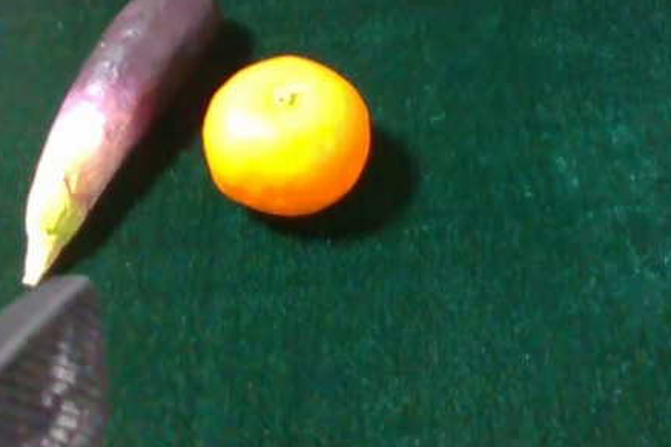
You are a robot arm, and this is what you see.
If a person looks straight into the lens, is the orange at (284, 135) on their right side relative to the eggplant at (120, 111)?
No
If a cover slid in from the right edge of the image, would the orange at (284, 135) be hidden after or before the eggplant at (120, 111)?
Before
